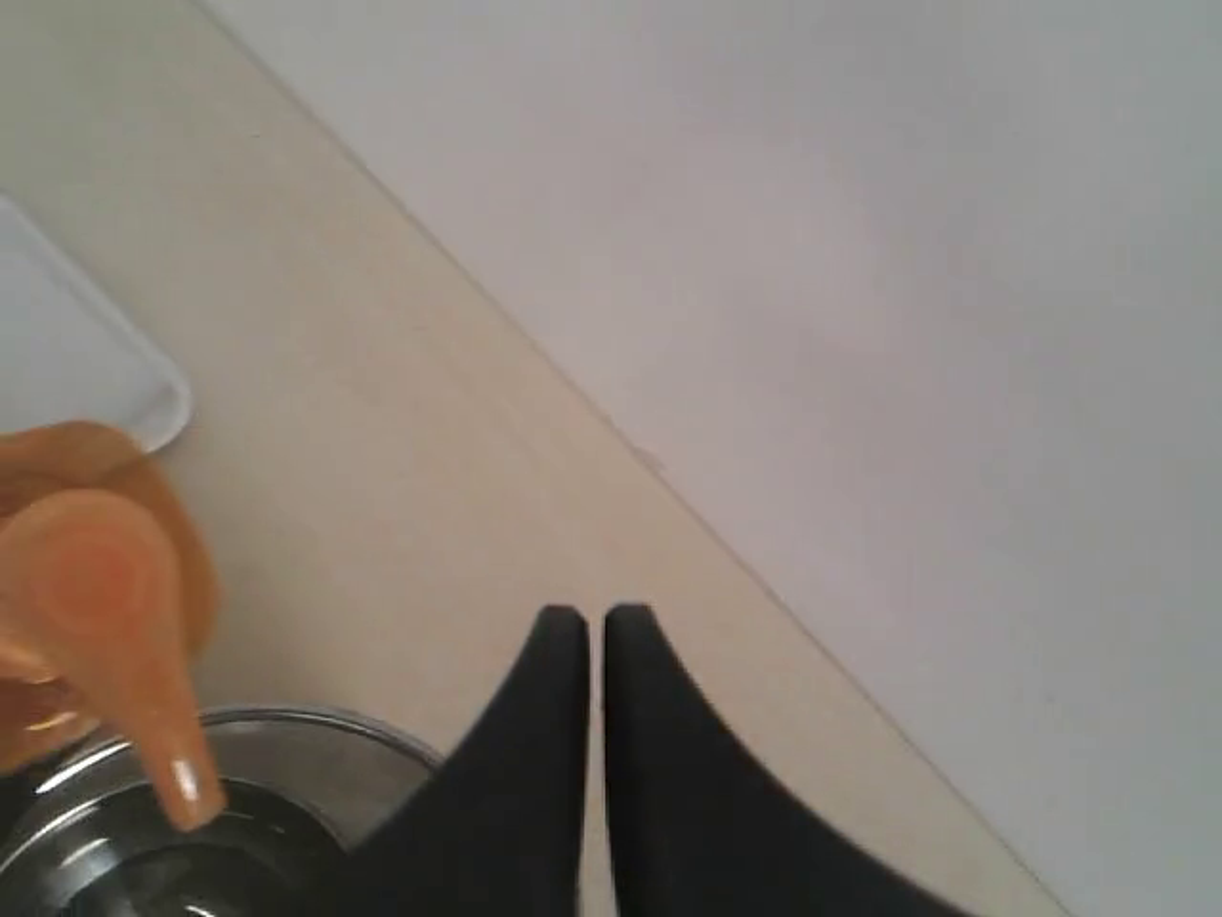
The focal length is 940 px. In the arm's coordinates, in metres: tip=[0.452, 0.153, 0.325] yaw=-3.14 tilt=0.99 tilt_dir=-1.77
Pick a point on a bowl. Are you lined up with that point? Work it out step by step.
Bowl: at (306, 736)
Spot straight below the gripper: below the image
Gap right in the image ≈ -0.031 m
Gap up in the image ≈ 0.063 m
Image right, in the arm's axes = (cos(yaw), sin(yaw)) = (cos(-3.14), sin(-3.14)) = (-1.000, -0.002)
Image up, in the arm's axes = (-sin(yaw), cos(yaw)) = (0.002, -1.000)
Move = gap right · image right + gap up · image up = -0.031 · (-1.000, -0.002) + 0.063 · (0.002, -1.000) = (0.031, -0.063) m
Goal = tip + move = (0.452, 0.153) + (0.031, -0.063) = (0.483, 0.090) m
Length of the move = √(0.031² + (-0.063)²) = 0.070 m
Lined up (within 0.02 m)? 0.070 ≥ 0.02, so no
